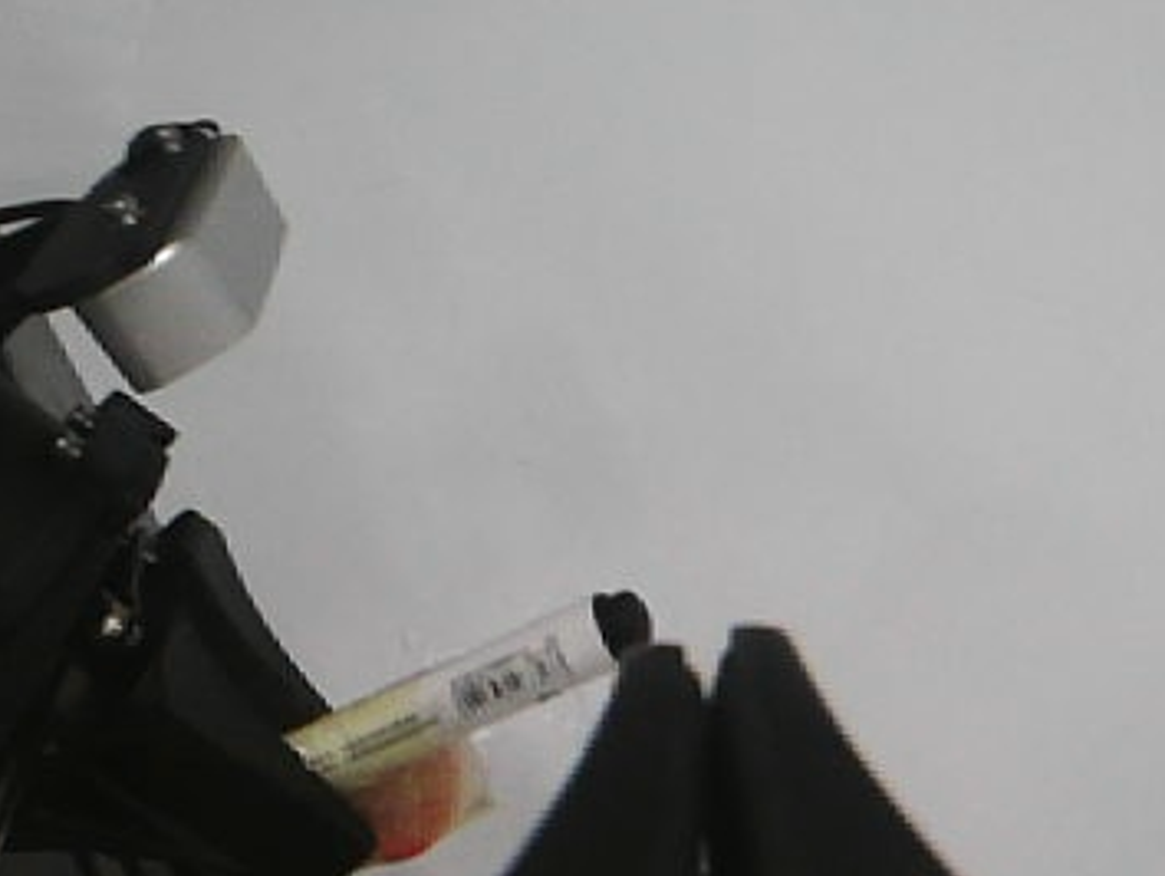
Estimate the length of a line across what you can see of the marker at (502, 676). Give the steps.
Real size ~ 7.6 cm
Edges: (309, 766), (647, 609)
Size in the image = sqrt((647 - 309)**2 + (766 - 609)**2) = 373 px
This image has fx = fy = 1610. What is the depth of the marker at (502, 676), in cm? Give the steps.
Depth = focal length * real size / size in the image = 1610 * 7.6 / 373 = 32.8 cm
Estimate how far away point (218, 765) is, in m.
0.304
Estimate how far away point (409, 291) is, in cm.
53.3
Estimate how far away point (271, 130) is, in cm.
60.1
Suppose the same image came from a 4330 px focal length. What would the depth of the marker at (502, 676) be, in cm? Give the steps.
Depth = focal length * real size / size in the image = 4330 * 7.6 / 373 = 88.2 cm
